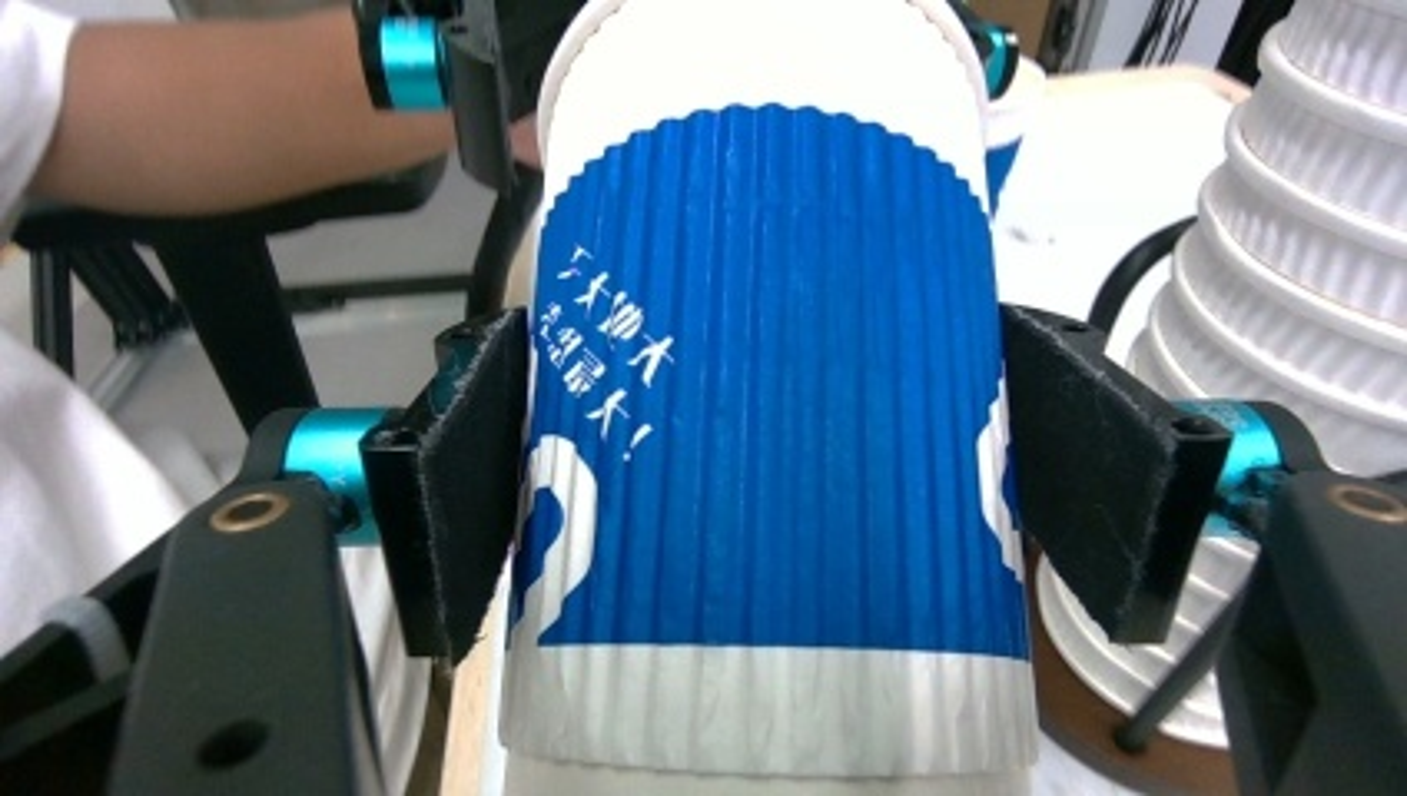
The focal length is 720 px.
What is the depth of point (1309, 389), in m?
0.126
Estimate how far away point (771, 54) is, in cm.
8.4
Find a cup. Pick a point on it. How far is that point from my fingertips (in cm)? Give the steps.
Where the fingertips would meet: pixel (760, 439), depth: about 11.2 cm
Cup: pixel (771, 449), depth: about 6.7 cm
Forward = object depth - fingertip depth = 6.7 - 11.2 = -4.5 cm
Right of the fingertips: about -0.3 cm
Down from the fingertips: about -0.2 cm
Distance = sqrt(forward^2 + right^2 + down^2) = sqrt((-4.5)^2 + (-0.3)^2 + (-0.2)^2) = 4.5 cm
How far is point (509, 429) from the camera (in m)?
0.088
